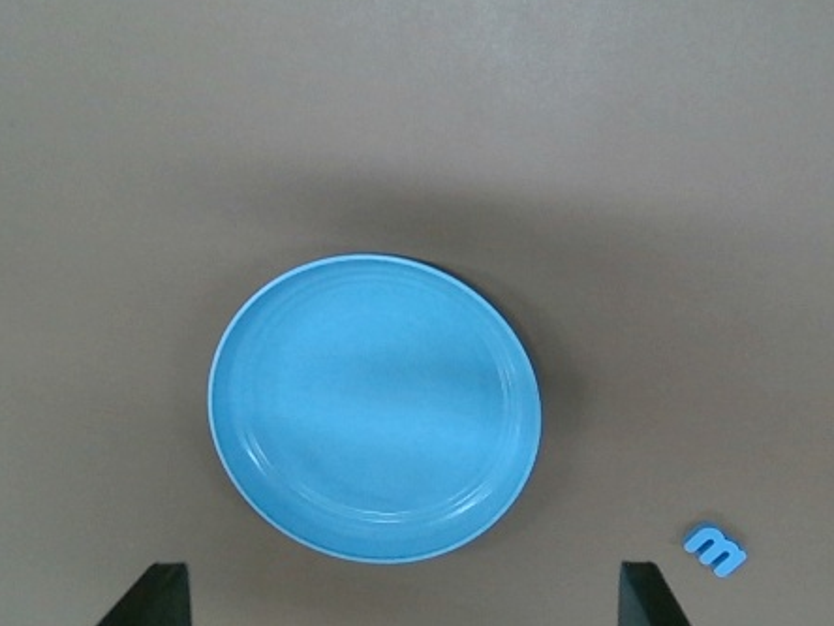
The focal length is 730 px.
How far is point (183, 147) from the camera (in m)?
0.417
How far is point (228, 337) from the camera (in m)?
0.420
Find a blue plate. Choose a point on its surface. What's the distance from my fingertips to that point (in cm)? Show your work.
Where the fingertips would meet: pixel (407, 578), depth ≈ 16.4 cm
Blue plate: pixel (374, 393), depth ≈ 44.5 cm
Ahead = object depth − fingertip depth = 44.5 − 16.4 = 28.1 cm
Right of the fingertips ≈ -3.7 cm
Down from the fingertips ≈ -0.7 cm
Straight-line distance = √(ahead² + right² + down²) = √(28.1² + (-3.7)² + (-0.7)²) = 28.4 cm
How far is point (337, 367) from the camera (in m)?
0.441
